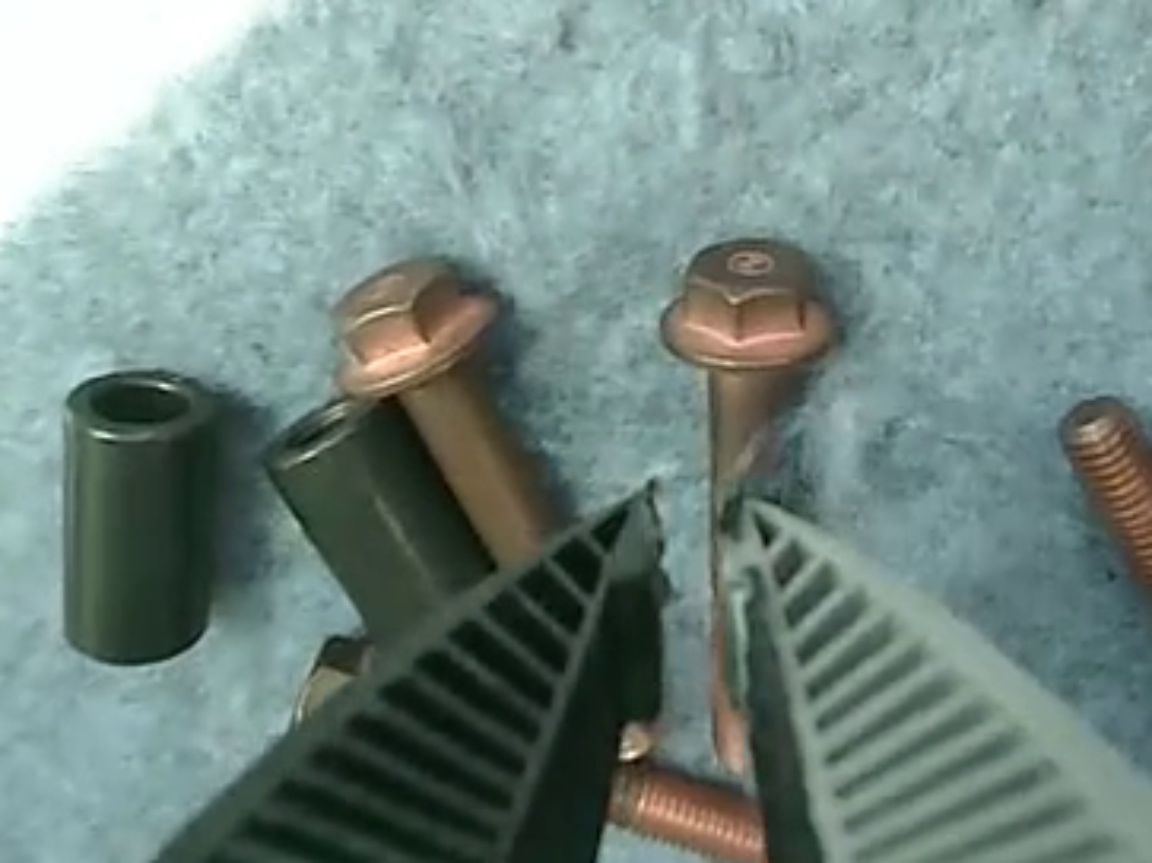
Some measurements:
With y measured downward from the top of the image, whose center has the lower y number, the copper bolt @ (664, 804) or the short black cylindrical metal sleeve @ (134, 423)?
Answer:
the short black cylindrical metal sleeve
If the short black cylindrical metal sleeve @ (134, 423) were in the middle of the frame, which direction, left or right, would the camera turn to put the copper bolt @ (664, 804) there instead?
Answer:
right
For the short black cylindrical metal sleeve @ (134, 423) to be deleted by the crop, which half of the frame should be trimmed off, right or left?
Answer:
left
